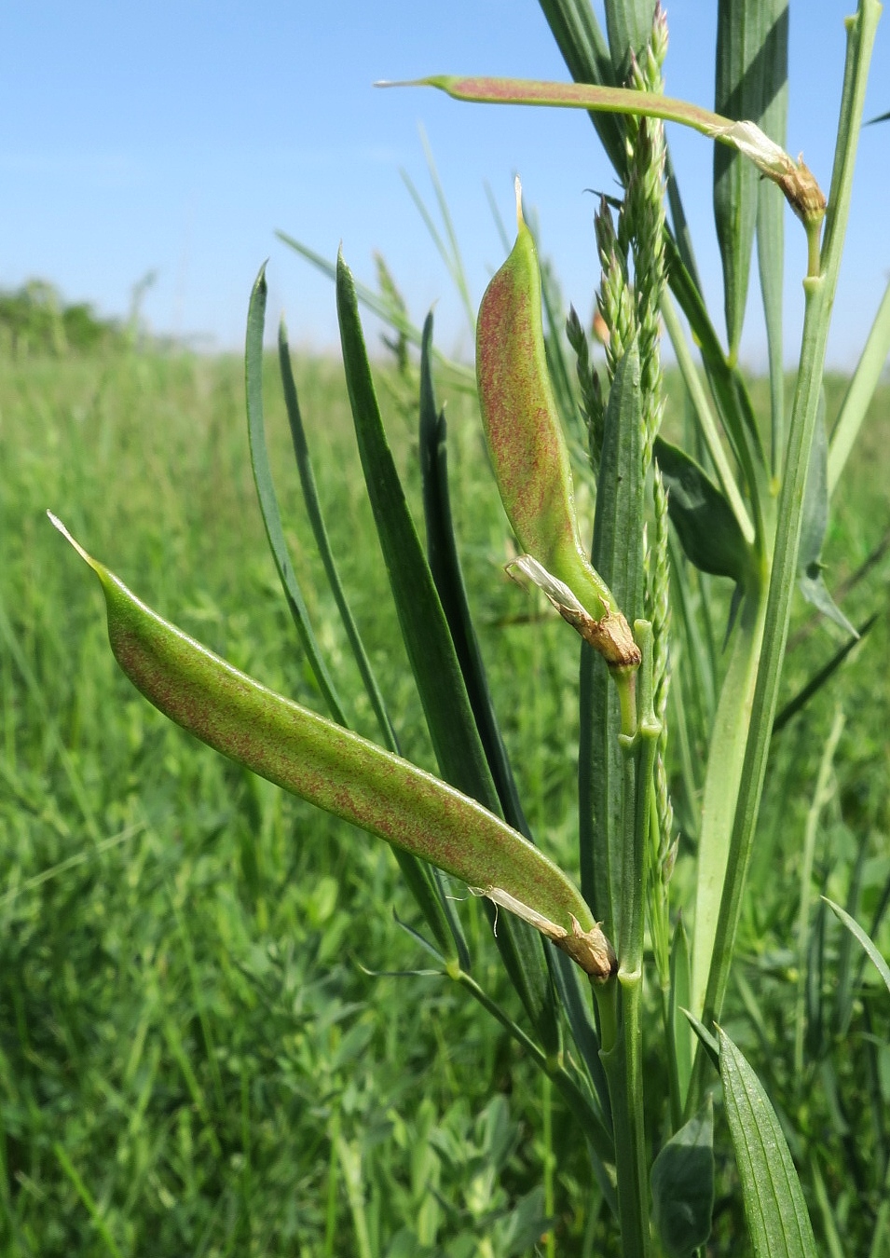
### What's the range from the camera to the grass blade located at column 431, row 647 (millimetres)? No need to be exact.
127 millimetres

### How far into the scene is point column 409, row 789, counting from the camera (millimetres)? No need to be exact.
110 millimetres

### does the pod with red speckles located at column 345, row 772 sit further than 300 millimetres away from the lens
Answer yes or no.
No

### Is point column 450, row 847 more in the foreground than point column 431, row 447? Answer yes or no.
Yes

### I want to know how far point column 468, row 821 is from the camera. [millimetres] No need to be exact.
110 millimetres

